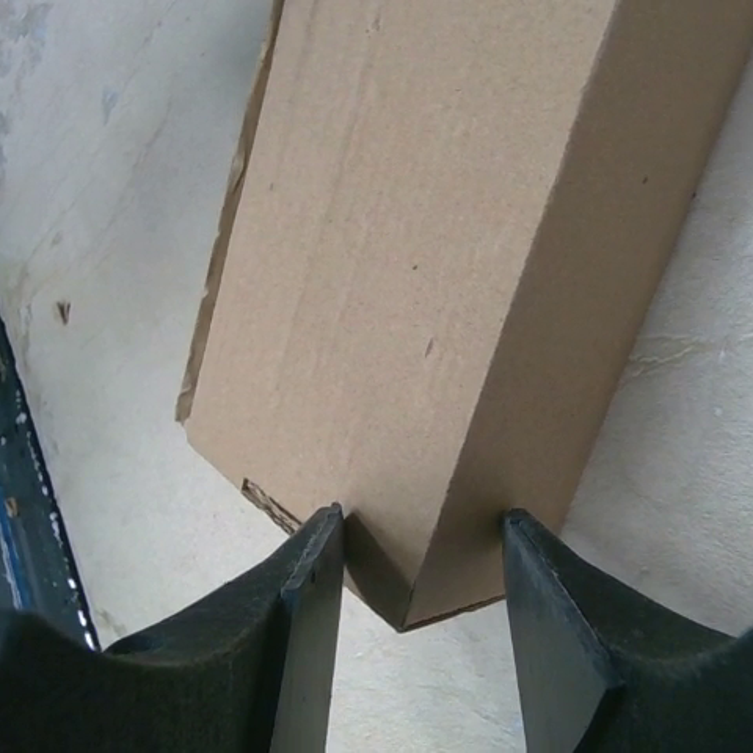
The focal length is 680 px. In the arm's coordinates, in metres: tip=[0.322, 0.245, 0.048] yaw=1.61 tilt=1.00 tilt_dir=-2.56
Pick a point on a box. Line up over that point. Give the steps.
Box: at (476, 140)
Going straight down, the gripper lands at: (427, 506)
Gap right in the picture ≈ 0.020 m
Gap up in the picture ≈ 0.072 m
Picture right, in the arm's axes = (cos(yaw), sin(yaw)) = (cos(1.61), sin(1.61)) = (-0.039, 0.999)
Picture up, in the arm's axes = (-sin(yaw), cos(yaw)) = (-0.999, -0.039)
Move = gap right × picture right + gap up × picture up = 0.020 × (-0.039, 0.999) + 0.072 × (-0.999, -0.039) = (-0.073, 0.017) m
Target = tip + move = (0.322, 0.245) + (-0.073, 0.017) = (0.249, 0.262) m
Distance to move = √((-0.073)² + 0.017²) = 0.075 m
Lined up before the move (within 0.02 m)? 0.075 ≥ 0.02, so no
